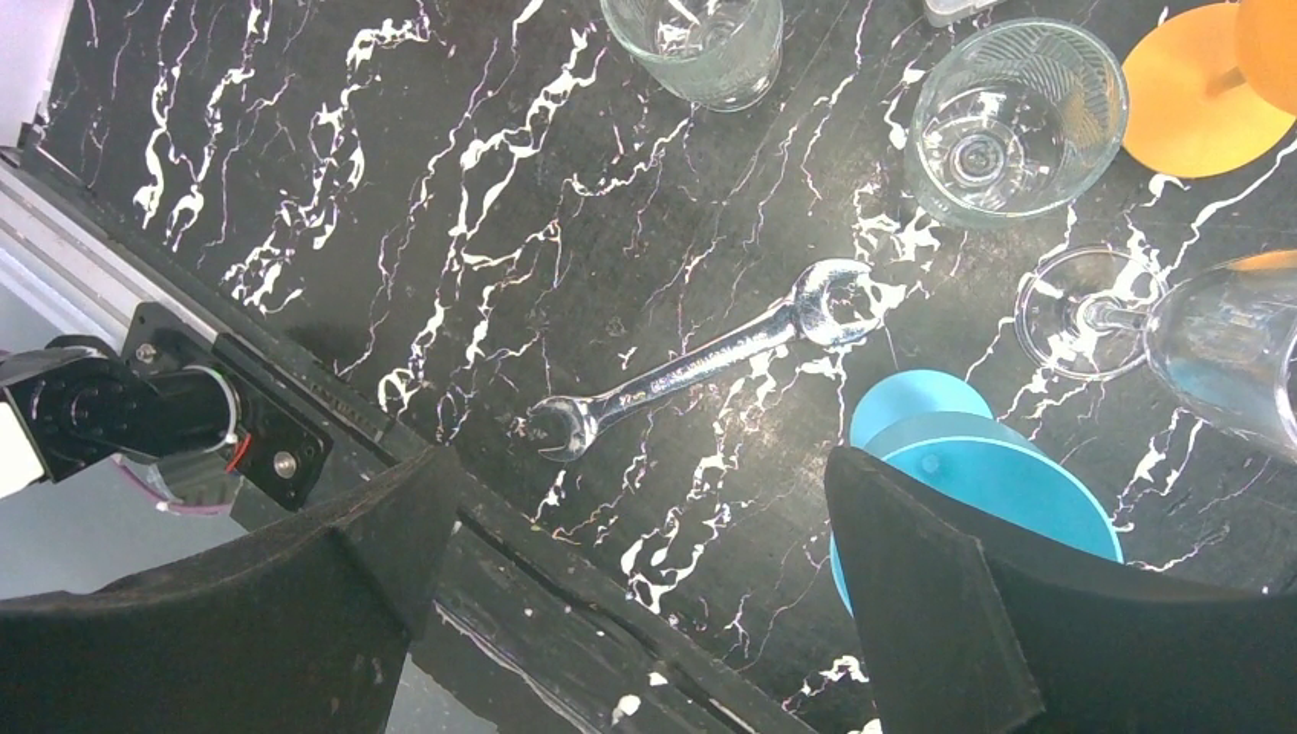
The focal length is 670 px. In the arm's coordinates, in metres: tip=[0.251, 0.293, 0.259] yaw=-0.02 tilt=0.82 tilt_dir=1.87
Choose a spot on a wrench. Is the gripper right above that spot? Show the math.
Wrench: at (799, 317)
Spot straight below the gripper: (776, 363)
Offset right in the image ≈ 0.012 m
Offset up in the image ≈ 0.026 m
Image right, in the arm's axes = (cos(yaw), sin(yaw)) = (cos(-0.02), sin(-0.02)) = (1.000, -0.020)
Image up, in the arm's axes = (-sin(yaw), cos(yaw)) = (0.020, 1.000)
Move = offset right · image right + offset up · image up = 0.012 · (1.000, -0.020) + 0.026 · (0.020, 1.000) = (0.013, 0.026) m
Target = tip + move = (0.251, 0.293) + (0.013, 0.026) = (0.264, 0.319) m
Distance to move = √(0.013² + 0.026²) = 0.029 m
Lined up (within 0.02 m)? 0.029 ≥ 0.02, so no
